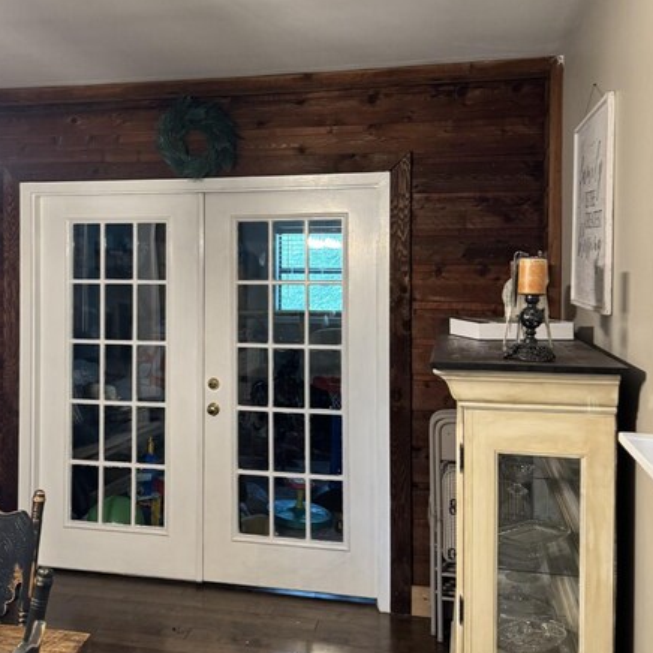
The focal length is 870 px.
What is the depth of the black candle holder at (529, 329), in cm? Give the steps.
Endpoints: (529, 294), (529, 363)
Real size ~ 18.3 cm
Size in the image = 363 - 294 = 69 px
Depth = focal length * real size / size in the image = 870 * 18.3 / 69 = 230.7 cm
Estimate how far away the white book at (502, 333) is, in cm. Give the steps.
Endpoints: (448, 329), (574, 333)
Real size ~ 40.2 cm
Size in the image = sqrt((574 - 448)**2 + (333 - 329)**2) = 126 px
Depth = focal length * real size / size in the image = 870 * 40.2 / 126 = 277.6 cm
